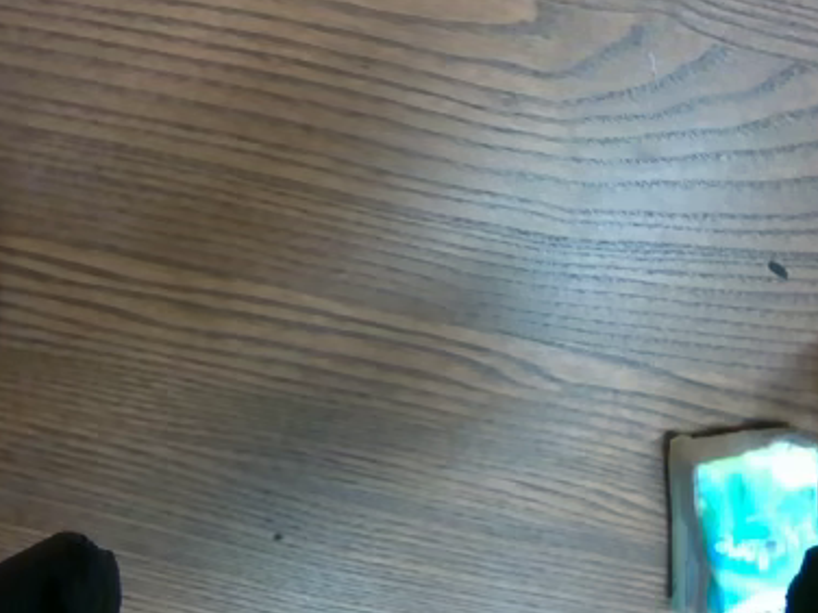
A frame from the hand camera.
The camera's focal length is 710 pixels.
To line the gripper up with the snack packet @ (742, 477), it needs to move 10 cm to the right.
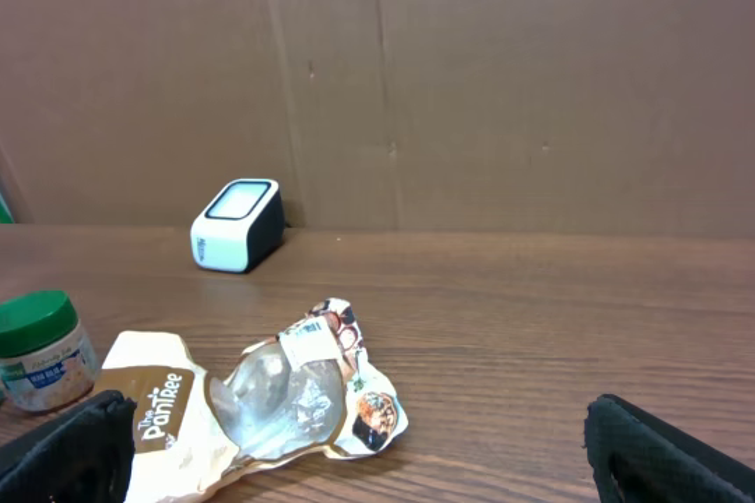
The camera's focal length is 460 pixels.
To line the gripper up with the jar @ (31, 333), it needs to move 27 cm to the left.
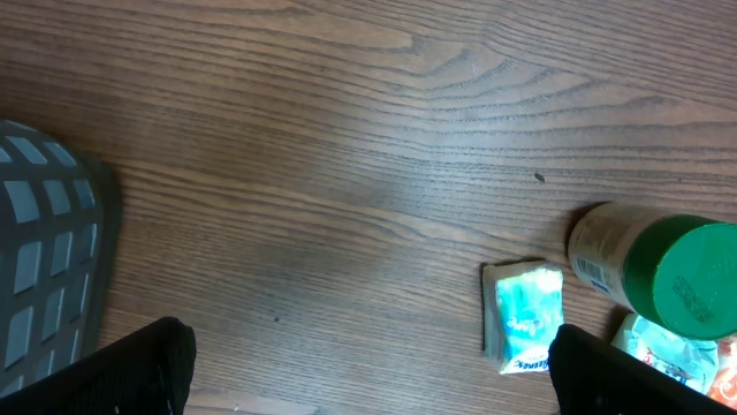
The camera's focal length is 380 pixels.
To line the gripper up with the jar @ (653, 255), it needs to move 15 cm to the right.
